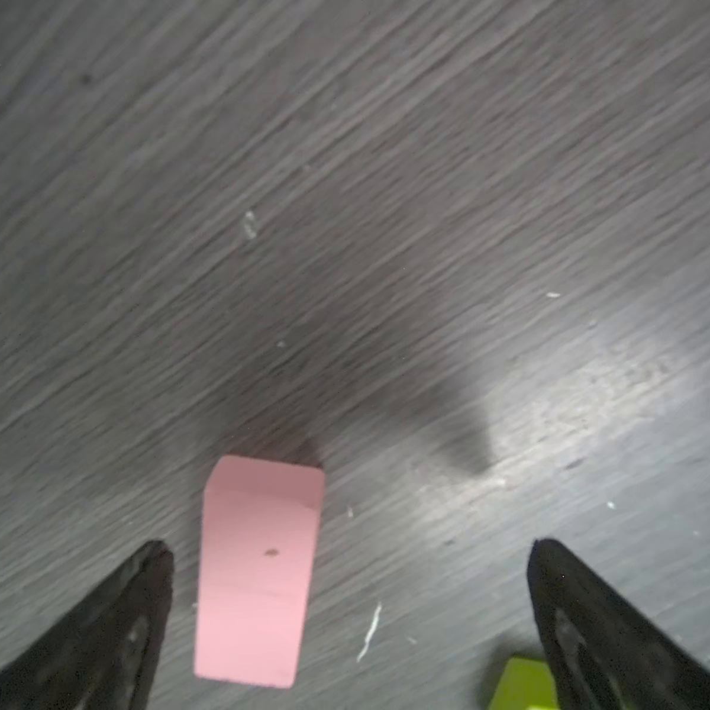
Relative to where the jaws point in the wrist view, the pink block is 5 mm down.
The pink block lies to the gripper's left.
From the viewpoint of this photo, the pink block is 97 mm away.
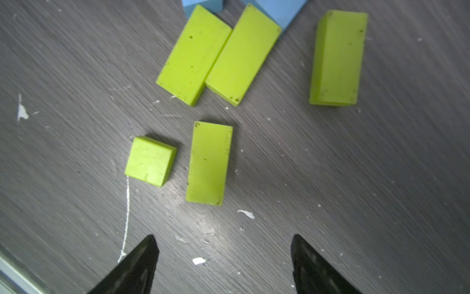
Relative to where the jaws point in the wrist view, the lime green blocks is 21 mm up.
The lime green blocks lies to the gripper's left.
From the viewpoint of this photo, the lime green blocks is 127 mm away.
